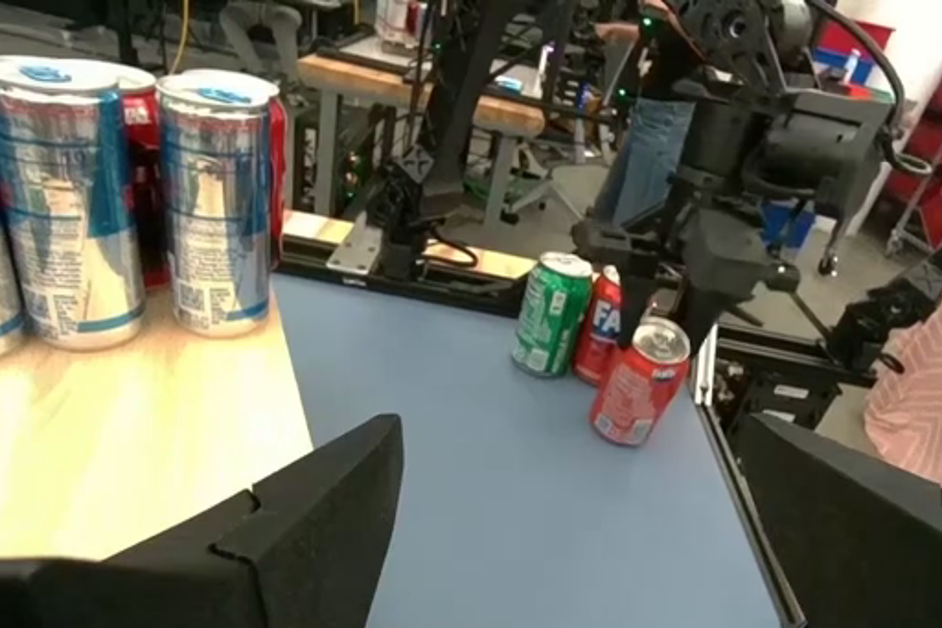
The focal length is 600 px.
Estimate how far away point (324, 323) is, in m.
0.650
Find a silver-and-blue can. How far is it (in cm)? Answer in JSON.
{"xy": [212, 102], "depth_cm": 27.8}
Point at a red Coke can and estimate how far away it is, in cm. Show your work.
Pixel: (643, 383)
Edges: (613, 363), (670, 400)
Apparent size = sqrt((670 - 613)**2 + (400 - 363)**2) = 68 px
True size ~ 6.3 cm
Distance from the camera = focal length * true size / apparent size = 600 * 6.3 / 68 = 55.6 cm
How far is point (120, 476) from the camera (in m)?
0.244
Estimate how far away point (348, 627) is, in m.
0.083
